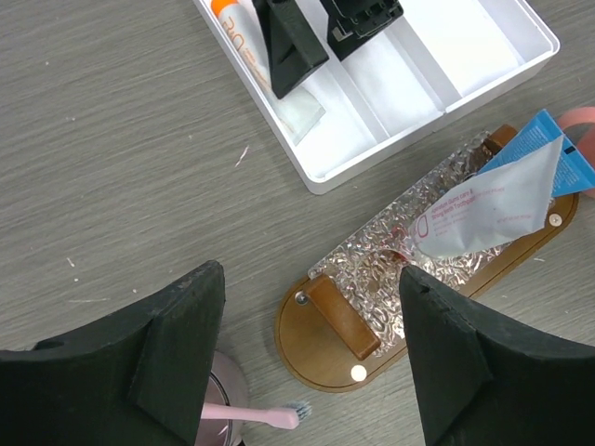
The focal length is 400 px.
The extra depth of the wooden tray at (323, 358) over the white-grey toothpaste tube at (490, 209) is 12.7cm.
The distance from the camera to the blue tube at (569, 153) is 18.9cm.
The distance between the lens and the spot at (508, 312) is 35.2cm.
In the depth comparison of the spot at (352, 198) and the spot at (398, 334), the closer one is the spot at (398, 334).
